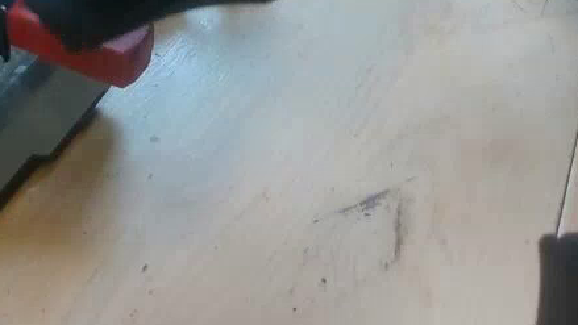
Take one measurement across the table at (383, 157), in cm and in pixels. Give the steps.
Actual size ≈ 27.7 cm
Edges: (59, 157), (569, 157)
Apparent size = 569 - 59 = 510 px
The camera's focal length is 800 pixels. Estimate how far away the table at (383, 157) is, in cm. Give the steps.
Depth = focal length * actual size / apparent size = 800 * 27.7 / 510 = 43.5 cm
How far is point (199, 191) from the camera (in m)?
0.413
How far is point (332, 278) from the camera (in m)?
0.378
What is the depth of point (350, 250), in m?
0.390
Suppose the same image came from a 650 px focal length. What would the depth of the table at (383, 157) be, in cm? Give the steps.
Depth = focal length * actual size / apparent size = 650 * 27.7 / 510 = 35.3 cm
